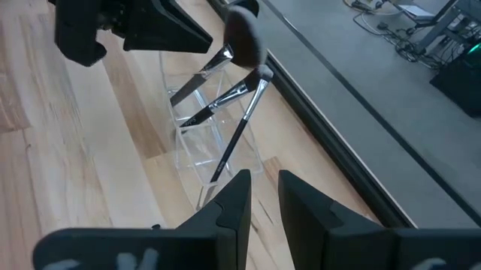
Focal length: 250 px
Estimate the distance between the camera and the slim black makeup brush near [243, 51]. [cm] Estimated at 23.9 cm.
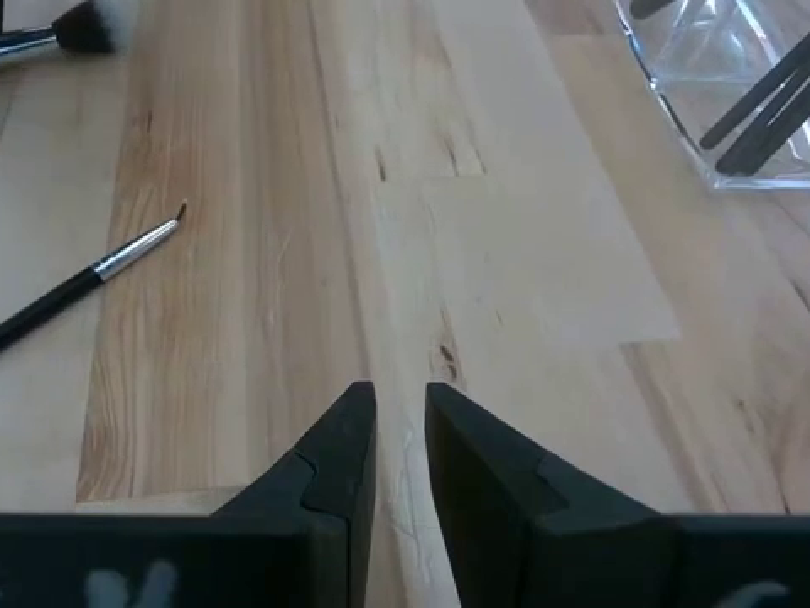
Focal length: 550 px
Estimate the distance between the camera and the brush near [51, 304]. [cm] Estimated at 16.3 cm.
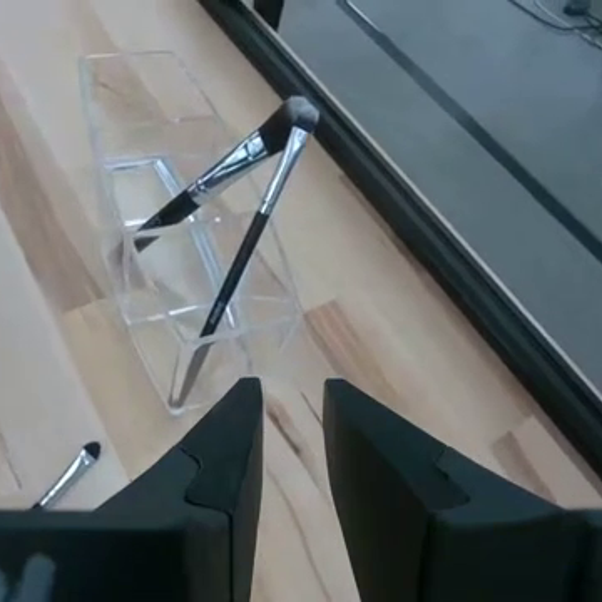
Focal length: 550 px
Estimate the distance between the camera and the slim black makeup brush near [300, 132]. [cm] Estimated at 23.5 cm.
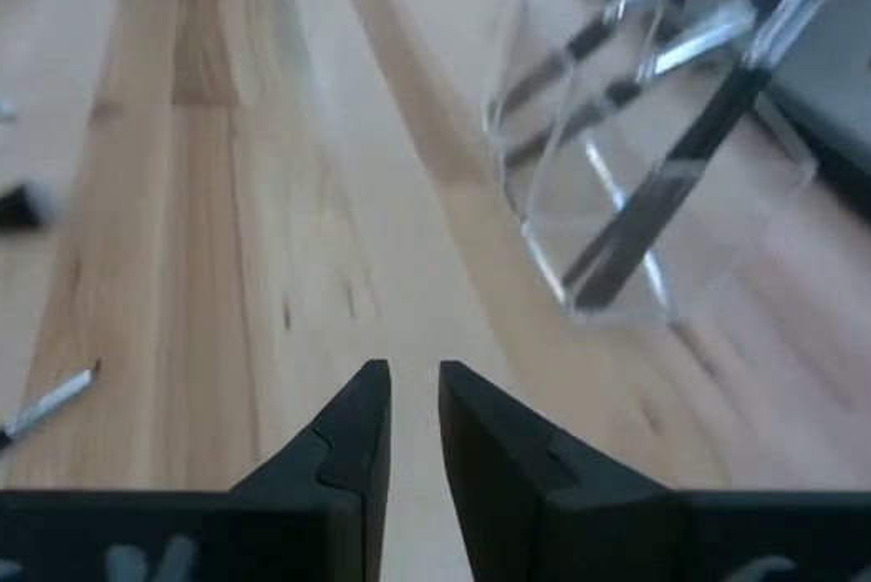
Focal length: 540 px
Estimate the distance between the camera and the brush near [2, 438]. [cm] Estimated at 17.3 cm.
